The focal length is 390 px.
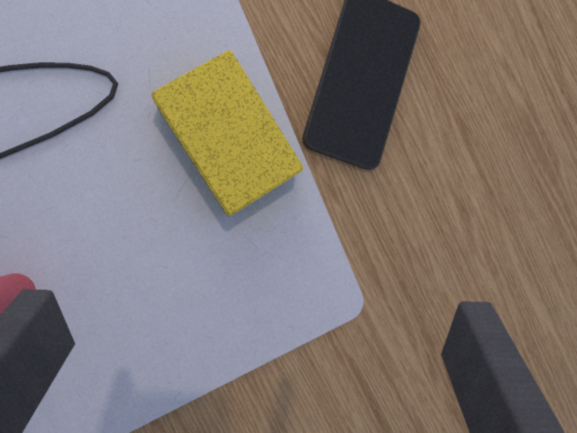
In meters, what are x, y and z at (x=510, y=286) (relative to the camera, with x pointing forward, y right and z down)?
(0.380, 0.219, 0.069)

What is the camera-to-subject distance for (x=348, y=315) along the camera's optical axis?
347 mm

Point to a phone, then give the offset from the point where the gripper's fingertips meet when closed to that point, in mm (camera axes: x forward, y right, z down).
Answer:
(361,82), offset (237, 75, -150)

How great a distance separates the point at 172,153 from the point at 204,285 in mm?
113

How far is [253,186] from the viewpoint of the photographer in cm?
29.8

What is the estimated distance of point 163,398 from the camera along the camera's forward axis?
0.32 m

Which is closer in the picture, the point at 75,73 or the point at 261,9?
the point at 75,73

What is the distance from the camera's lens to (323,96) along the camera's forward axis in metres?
0.34

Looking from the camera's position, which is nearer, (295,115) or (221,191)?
(221,191)

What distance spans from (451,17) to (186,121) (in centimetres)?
27.5

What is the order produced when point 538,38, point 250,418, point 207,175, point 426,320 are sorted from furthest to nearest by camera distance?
1. point 538,38
2. point 426,320
3. point 250,418
4. point 207,175

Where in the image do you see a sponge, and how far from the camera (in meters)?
[227,132], 0.295 meters

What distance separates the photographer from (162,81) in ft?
1.05

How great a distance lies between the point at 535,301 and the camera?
38.5 cm

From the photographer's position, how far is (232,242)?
329 millimetres

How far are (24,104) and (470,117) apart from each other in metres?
0.39

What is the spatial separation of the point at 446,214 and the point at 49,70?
1.193ft

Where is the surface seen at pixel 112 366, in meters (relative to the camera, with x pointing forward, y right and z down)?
(0.311, -0.142, 0.121)

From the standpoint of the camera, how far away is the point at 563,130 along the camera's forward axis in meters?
0.39
